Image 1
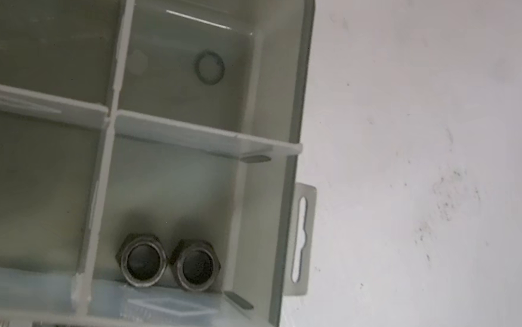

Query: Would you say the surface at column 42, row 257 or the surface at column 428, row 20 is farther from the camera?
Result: the surface at column 428, row 20
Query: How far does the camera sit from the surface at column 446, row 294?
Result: approx. 10.2 inches
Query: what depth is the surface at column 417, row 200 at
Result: approx. 10.0 inches
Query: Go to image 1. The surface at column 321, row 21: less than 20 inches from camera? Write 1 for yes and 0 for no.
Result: 1
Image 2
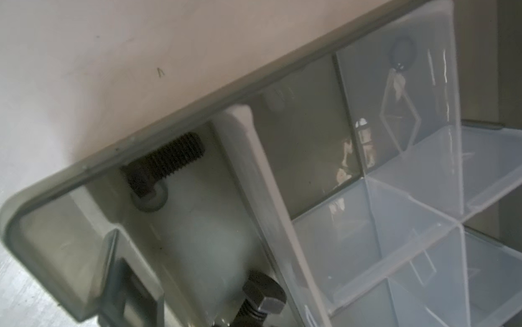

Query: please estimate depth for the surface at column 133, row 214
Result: approx. 4.6 inches
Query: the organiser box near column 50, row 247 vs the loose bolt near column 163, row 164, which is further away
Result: the loose bolt
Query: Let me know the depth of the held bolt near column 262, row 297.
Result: approx. 4.9 inches
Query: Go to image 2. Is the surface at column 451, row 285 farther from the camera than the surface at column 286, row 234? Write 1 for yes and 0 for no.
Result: 1
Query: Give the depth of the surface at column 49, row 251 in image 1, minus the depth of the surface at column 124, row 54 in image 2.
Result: 2.1 inches
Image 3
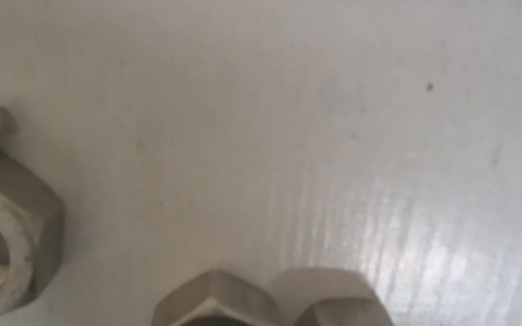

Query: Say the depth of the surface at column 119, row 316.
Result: approx. 3.3 inches
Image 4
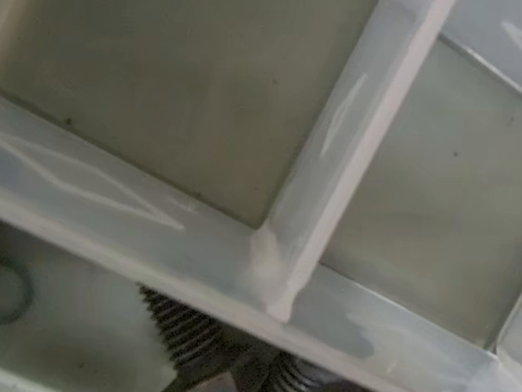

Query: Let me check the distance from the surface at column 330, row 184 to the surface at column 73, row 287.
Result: approx. 3.2 inches
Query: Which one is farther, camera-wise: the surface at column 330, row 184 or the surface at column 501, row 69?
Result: the surface at column 501, row 69
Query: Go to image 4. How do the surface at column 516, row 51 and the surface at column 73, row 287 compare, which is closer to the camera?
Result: the surface at column 516, row 51
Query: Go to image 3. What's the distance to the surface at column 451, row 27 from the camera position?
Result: approx. 2.8 inches
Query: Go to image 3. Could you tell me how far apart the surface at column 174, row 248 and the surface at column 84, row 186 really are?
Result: approx. 0.8 inches
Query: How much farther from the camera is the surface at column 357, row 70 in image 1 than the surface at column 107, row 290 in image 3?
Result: 6.3 inches
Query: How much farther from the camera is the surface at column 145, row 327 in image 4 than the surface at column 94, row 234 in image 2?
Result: 1.3 inches
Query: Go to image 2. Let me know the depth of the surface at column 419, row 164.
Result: approx. 4.5 inches
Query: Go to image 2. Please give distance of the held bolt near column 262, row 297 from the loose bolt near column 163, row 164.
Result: approx. 2.8 inches
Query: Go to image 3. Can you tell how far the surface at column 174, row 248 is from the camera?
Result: approx. 3.2 inches
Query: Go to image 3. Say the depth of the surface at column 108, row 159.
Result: approx. 3.0 inches
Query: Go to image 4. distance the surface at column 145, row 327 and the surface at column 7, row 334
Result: approx. 1.2 inches
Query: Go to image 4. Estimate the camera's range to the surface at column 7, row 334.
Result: approx. 5.4 inches
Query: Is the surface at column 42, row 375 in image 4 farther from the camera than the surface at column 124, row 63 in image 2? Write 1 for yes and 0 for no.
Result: 1
